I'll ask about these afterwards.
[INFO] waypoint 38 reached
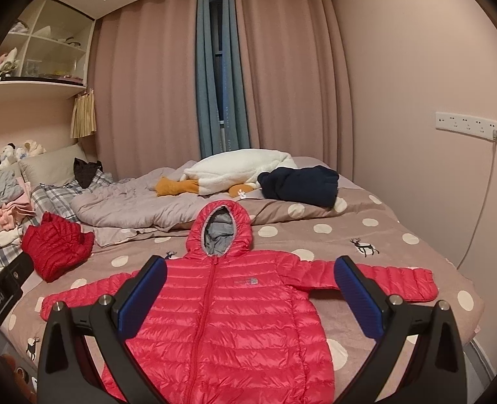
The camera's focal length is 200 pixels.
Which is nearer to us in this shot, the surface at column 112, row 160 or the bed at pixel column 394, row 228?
bed at pixel column 394, row 228

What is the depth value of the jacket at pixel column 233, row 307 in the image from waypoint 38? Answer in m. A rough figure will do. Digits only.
0.33

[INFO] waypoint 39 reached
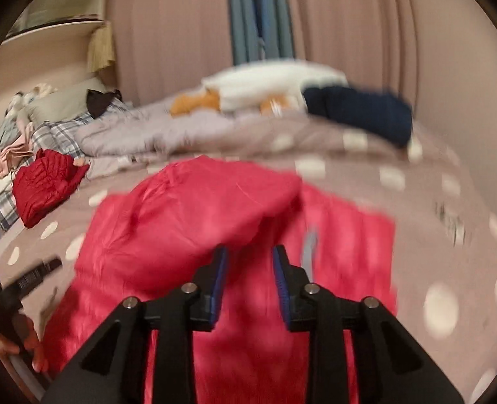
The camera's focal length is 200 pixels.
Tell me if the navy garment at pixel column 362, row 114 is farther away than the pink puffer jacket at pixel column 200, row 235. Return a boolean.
true

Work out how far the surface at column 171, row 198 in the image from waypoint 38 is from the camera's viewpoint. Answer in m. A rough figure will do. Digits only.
0.76

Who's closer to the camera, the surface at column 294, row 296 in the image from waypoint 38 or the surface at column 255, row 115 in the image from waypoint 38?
surface at column 294, row 296 in the image from waypoint 38

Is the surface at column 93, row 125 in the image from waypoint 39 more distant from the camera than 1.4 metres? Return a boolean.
false

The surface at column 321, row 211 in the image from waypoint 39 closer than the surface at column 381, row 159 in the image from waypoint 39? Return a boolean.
true

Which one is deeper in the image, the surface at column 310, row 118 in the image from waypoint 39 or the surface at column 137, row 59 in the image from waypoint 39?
surface at column 137, row 59 in the image from waypoint 39

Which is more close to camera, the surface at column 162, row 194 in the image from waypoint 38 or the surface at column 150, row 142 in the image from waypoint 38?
surface at column 162, row 194 in the image from waypoint 38

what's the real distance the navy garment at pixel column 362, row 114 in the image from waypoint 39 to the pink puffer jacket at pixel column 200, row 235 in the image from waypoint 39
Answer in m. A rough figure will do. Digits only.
0.43

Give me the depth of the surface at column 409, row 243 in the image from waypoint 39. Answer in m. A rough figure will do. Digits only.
0.21

